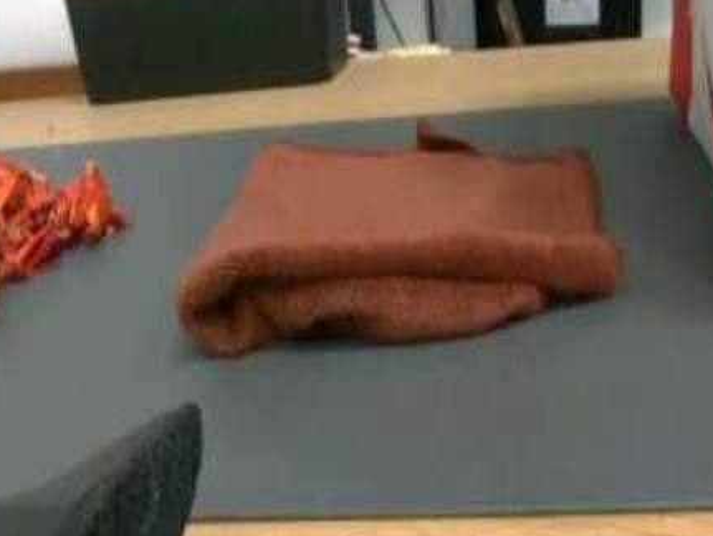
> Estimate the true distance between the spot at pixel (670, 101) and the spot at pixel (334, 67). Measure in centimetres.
35.2 centimetres.
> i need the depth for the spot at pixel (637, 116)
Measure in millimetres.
512 millimetres.
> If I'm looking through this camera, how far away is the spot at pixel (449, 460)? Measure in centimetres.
23.0 centimetres.
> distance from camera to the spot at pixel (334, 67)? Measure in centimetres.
79.5 centimetres.
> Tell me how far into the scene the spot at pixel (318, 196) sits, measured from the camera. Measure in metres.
0.378 metres.
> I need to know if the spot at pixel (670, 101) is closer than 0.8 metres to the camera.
Yes.
